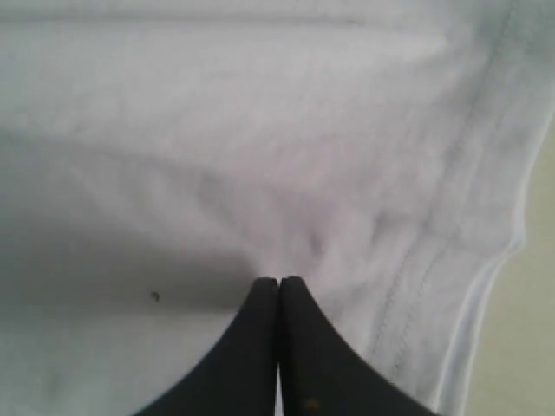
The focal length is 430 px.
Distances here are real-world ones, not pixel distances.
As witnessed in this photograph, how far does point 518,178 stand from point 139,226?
0.380 ft

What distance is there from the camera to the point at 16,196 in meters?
0.14

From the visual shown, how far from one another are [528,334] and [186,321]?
0.10 meters

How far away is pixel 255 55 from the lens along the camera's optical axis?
13.1 centimetres

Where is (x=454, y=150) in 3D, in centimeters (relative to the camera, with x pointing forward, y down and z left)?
(12.8, -1.2, -5.3)

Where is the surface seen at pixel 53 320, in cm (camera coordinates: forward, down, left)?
(13.9, 4.2, 7.2)

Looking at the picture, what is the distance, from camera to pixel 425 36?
127 mm

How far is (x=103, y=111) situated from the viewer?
0.14 metres

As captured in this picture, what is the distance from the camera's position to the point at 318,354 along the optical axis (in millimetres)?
79

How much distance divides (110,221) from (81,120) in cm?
3.3

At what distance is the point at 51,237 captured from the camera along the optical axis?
13.8cm

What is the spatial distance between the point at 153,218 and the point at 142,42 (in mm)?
55

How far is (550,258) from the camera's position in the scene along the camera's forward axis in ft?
0.42

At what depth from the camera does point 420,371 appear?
0.13 meters
